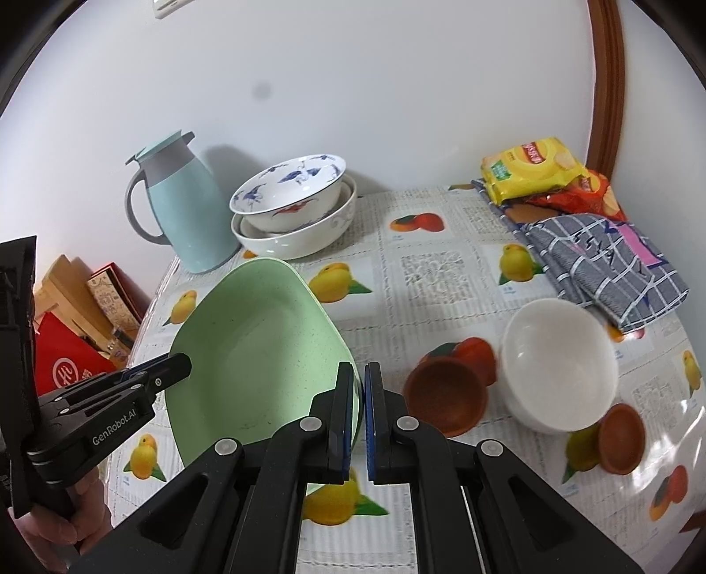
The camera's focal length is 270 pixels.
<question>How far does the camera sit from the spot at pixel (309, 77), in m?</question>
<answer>It's about 0.32 metres away.</answer>
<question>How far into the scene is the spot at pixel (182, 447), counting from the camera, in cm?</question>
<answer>Approximately 13 centimetres.</answer>
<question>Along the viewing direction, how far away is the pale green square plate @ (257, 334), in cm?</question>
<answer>Depth: 16 centimetres.</answer>
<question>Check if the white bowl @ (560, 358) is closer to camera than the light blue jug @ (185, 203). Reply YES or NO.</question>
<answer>YES</answer>
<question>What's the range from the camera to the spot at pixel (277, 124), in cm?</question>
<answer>38 centimetres or so.</answer>
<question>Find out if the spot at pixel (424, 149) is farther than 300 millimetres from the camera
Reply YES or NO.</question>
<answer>YES</answer>
